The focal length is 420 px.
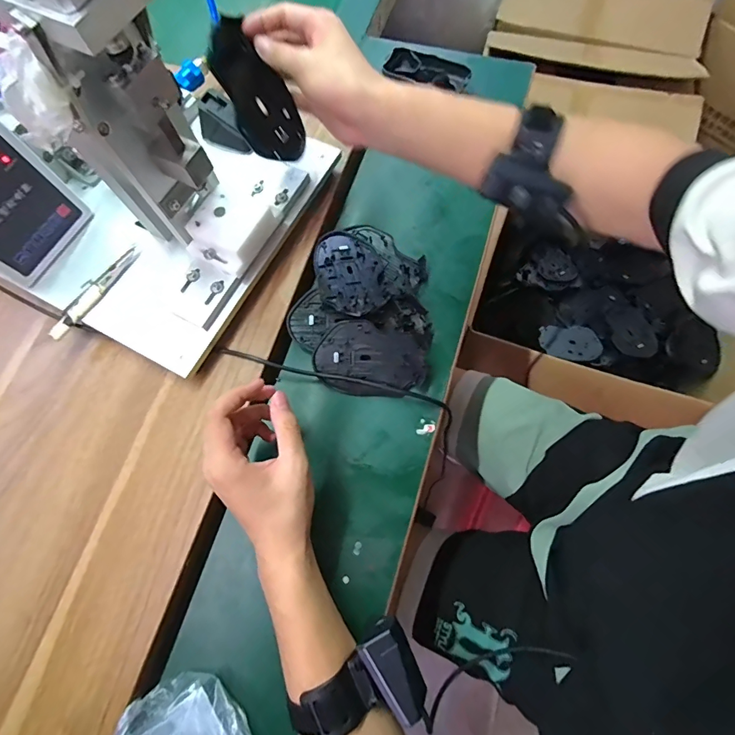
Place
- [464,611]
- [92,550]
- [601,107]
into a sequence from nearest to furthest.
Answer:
[92,550]
[464,611]
[601,107]

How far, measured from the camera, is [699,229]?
0.292 metres

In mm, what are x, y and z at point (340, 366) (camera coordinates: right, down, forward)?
(-28, -1, 431)

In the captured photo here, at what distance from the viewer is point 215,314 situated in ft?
1.346

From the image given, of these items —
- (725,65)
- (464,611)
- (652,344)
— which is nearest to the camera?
(464,611)

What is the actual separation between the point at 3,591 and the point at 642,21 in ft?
5.316

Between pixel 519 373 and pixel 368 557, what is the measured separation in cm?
56.3

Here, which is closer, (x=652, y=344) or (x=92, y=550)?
(x=92, y=550)

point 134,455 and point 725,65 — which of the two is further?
point 725,65

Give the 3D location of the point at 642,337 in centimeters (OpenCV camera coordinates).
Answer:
(52.4, -5.7, 79.5)

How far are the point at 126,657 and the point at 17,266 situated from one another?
37.8cm

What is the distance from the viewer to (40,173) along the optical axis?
40.0cm

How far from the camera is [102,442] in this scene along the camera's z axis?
0.399 meters

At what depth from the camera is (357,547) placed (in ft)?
1.268

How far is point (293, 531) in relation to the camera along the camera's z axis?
323 mm

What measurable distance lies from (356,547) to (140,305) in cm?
31.9

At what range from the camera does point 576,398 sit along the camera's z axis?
0.804 metres

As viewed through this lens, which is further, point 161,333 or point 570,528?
point 570,528

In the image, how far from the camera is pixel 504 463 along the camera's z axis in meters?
0.554

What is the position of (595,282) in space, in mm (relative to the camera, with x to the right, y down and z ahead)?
(470, -175, 860)

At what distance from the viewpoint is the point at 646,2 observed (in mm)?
1036

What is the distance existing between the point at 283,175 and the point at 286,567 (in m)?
0.387

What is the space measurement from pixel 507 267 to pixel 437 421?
0.639m
